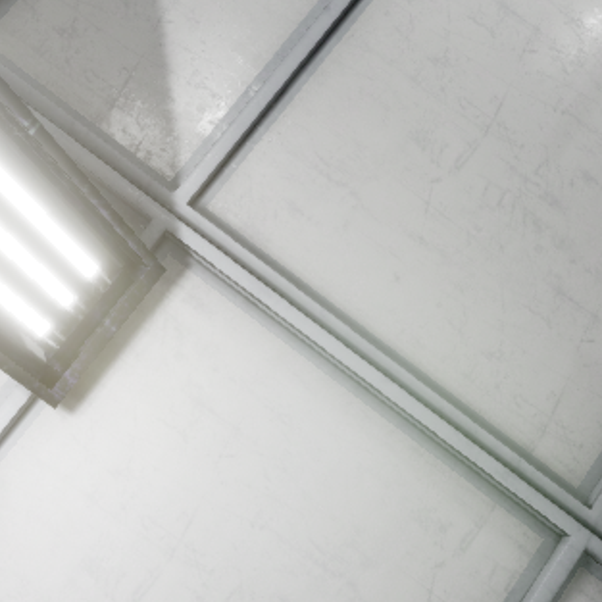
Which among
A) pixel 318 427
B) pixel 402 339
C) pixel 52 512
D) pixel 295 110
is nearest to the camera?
pixel 52 512

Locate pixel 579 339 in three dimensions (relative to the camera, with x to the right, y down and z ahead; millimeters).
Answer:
(1030, 172, 2510)

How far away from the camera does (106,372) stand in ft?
6.85

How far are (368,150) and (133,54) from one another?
0.95 m

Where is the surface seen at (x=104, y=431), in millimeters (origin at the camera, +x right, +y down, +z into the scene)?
(-686, 456, 2029)

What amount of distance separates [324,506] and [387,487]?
0.24 metres

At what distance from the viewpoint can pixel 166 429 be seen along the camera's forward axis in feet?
6.81

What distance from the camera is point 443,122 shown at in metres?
2.63

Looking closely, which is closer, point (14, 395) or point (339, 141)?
point (14, 395)

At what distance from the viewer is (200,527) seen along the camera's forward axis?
2.01 meters

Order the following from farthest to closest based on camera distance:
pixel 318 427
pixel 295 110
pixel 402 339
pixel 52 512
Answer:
pixel 295 110 > pixel 402 339 > pixel 318 427 > pixel 52 512

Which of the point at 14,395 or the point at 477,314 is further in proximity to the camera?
the point at 477,314

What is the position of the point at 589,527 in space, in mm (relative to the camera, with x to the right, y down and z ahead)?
(1015, 824, 2258)

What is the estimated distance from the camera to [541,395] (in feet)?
7.92

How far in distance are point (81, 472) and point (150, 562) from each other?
393mm

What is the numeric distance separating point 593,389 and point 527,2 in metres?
1.56

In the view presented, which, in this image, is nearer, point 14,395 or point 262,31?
point 14,395

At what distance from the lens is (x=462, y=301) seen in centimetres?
245

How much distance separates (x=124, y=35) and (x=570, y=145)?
5.81 feet

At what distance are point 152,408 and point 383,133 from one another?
137 centimetres

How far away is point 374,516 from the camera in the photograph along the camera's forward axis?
215 centimetres

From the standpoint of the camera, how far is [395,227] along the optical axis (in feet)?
8.11

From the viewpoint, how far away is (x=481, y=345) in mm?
2419
